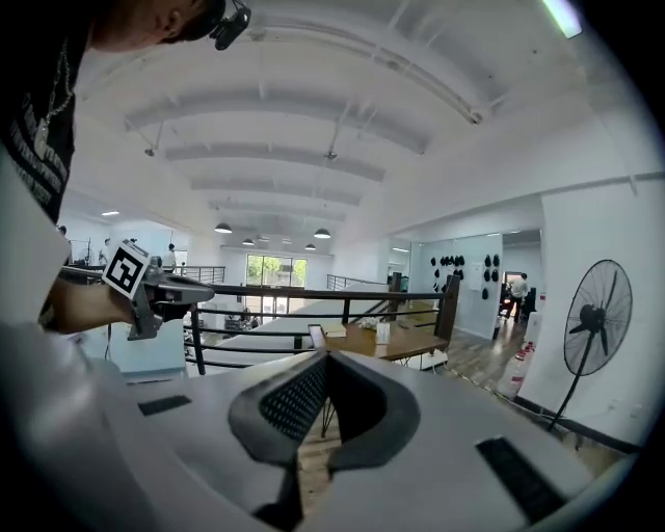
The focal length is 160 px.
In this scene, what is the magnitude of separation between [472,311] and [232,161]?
6.99 metres

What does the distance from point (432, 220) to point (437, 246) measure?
7.926 ft

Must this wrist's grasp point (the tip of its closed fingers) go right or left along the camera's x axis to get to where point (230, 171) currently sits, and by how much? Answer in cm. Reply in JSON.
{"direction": "left", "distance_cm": 284.4}

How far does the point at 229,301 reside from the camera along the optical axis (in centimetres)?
727.6

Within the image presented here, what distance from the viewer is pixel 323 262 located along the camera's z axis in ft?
23.11

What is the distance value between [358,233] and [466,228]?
10.275 ft

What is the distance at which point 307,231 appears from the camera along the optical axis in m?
6.75

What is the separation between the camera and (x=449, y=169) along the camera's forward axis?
6.031 feet

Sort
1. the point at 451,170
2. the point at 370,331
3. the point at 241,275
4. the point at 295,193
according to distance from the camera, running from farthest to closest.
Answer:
1. the point at 241,275
2. the point at 295,193
3. the point at 451,170
4. the point at 370,331

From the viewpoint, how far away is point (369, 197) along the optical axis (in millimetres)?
4442

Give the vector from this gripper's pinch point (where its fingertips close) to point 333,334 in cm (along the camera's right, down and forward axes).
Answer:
(1.0, 39.1, 97.8)

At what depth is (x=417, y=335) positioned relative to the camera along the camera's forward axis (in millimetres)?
1166

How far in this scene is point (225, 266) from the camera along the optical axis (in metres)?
5.82

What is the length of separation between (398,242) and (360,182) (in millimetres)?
2180

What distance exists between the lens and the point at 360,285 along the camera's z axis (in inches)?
124.68

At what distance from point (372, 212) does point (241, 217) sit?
202.41 inches

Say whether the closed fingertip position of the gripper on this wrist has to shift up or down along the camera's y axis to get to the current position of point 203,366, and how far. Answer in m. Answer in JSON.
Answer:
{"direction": "down", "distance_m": 0.854}

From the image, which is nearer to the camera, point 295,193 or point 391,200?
point 391,200

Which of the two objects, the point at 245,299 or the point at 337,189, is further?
the point at 245,299

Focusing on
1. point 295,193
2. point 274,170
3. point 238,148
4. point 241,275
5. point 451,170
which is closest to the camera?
point 451,170

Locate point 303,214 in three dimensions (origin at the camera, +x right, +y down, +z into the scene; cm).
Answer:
(-107.7, -217.0, 565.9)

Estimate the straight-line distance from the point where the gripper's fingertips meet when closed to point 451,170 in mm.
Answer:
2952

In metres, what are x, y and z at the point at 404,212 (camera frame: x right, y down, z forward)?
(1.474, -1.222, 2.935)

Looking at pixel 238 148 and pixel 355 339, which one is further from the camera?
pixel 238 148

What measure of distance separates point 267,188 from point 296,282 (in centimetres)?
387.9

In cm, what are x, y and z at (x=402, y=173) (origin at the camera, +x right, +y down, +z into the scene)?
(153.8, -218.0, 294.9)

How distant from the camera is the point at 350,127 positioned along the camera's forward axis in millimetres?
2127
